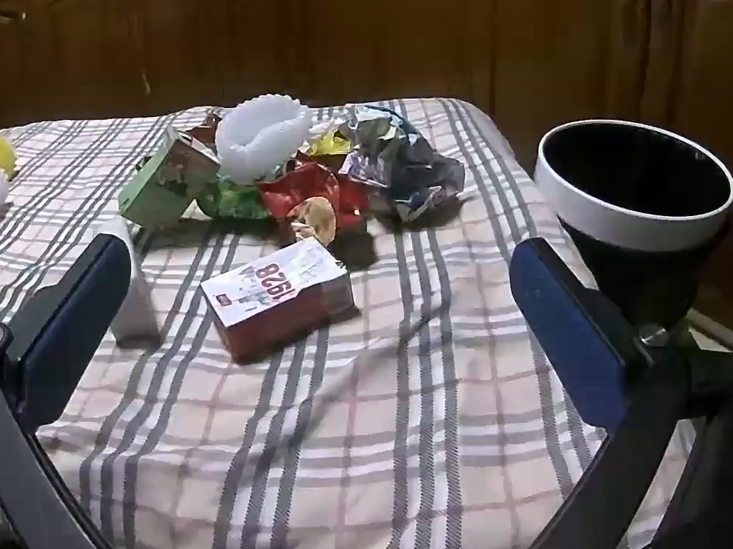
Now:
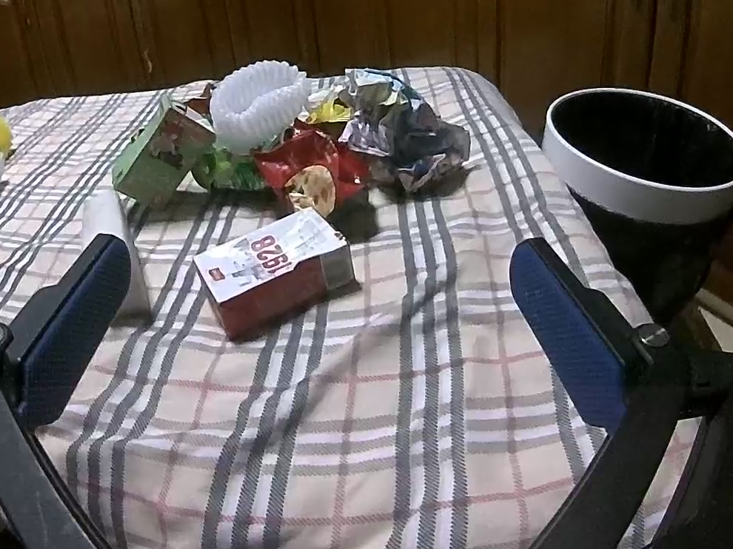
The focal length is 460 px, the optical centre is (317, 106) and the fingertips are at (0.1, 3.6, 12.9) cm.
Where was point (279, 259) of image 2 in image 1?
[283, 285]
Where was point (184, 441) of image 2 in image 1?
[194, 456]
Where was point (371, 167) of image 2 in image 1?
[369, 198]
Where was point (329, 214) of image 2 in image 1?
[329, 243]
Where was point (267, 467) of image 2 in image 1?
[273, 479]
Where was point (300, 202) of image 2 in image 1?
[302, 231]
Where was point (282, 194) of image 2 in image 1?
[284, 223]
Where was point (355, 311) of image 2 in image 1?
[355, 335]
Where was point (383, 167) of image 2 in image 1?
[381, 198]
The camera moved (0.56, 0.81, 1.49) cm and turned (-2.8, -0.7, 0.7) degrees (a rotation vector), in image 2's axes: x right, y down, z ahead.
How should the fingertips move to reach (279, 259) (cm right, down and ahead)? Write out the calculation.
In image 1: (283, 285)
Lens distortion: small
Without the rotation = (283, 285) rotated by (2.8, 0.7, -0.7) degrees = (291, 260)
Shift in x = 291 − 279 = 12 px
Pixels from centre = 291 − 317 = -26 px
Depth = (focal length × move right − pixels from centre × move ahead) / shift = (460 × 0.56 − (-26) × 1.49) / 12 = (257.6 − (-38.74)) / 12 = 296.34 / 12 = 24.7 cm
Right of the camera ≈ -2.1 cm
Down from the camera ≈ 8.6 cm
Offset = (right, down, depth) − fingertips = (-2.1, 8.6, 24.7) − (0.1, 3.6, 12.9) = (-2.2, 5.0, 11.8) cm
Between the fingers? no
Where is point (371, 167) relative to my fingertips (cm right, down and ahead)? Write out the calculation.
In image 1: (369, 198)
Lens distortion: small
Without the rotation = (369, 198) rotated by (2.8, 0.7, -0.7) degrees = (375, 174)
Shift in y = 174 − 167 = 7 px, too small to triangulate
Estimated depth ≈ 33.2 cm
Right of the camera = (x − centre x) × depth / focal length = (371 − 317) × 33.2 / 460 = 3.9 cm
Down from the camera = (y − centre y) × depth / focal length = (167 − 106) × 33.2 / 460 = 4.4 cm
Offset = (right, down, depth) − fingertips = (3.9, 4.4, 33.2) − (0.1, 3.6, 12.9) = (3.8, 0.8, 20.3) cm
Between the fingers? no
